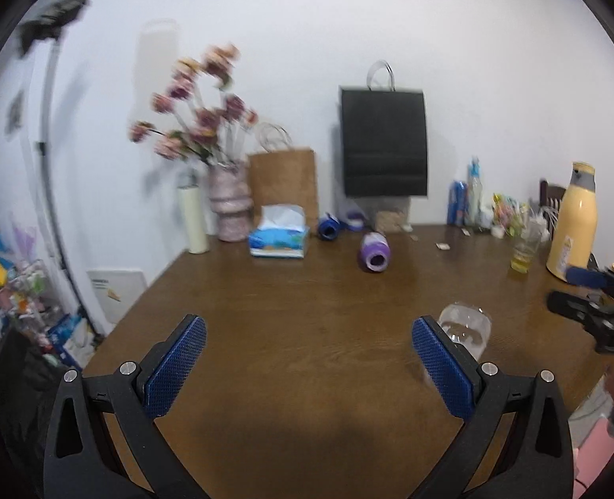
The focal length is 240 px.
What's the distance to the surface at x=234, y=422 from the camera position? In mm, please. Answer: 206 millimetres
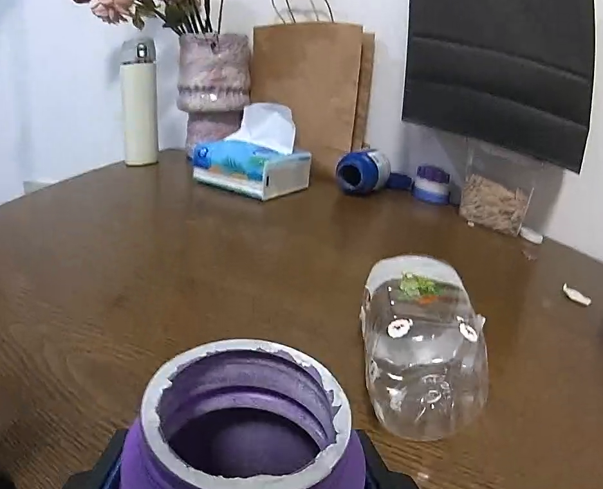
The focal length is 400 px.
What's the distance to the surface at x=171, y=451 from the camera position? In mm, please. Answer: 58 millimetres
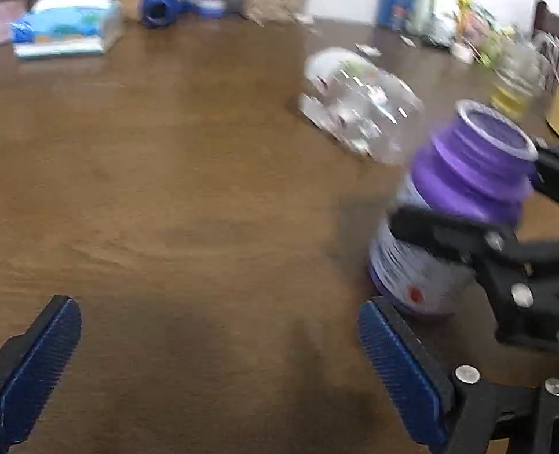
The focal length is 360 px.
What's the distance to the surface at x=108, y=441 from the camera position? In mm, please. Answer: 114 millimetres
